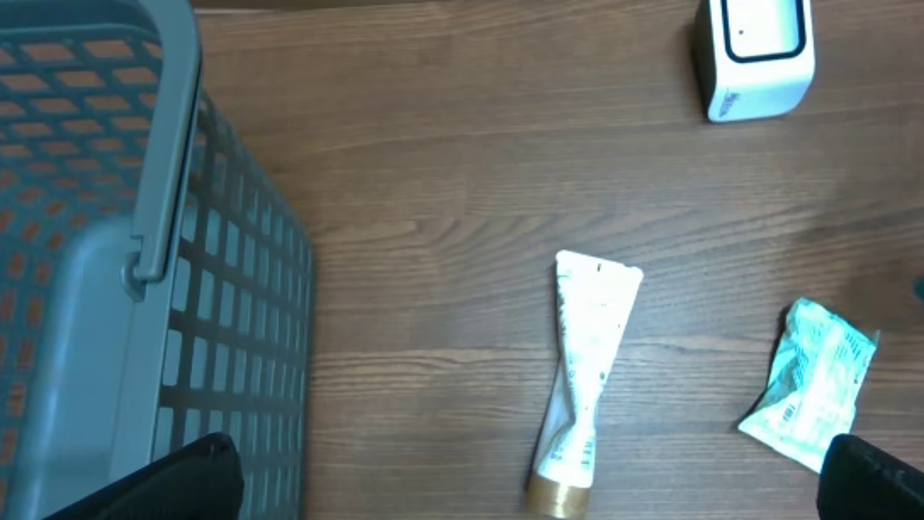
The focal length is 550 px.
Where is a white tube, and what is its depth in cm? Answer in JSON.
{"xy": [598, 282], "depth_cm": 47.1}
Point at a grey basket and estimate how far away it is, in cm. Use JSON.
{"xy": [146, 276], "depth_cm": 22.6}
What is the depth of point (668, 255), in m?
0.507
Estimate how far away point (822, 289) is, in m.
0.493
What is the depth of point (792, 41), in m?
0.484
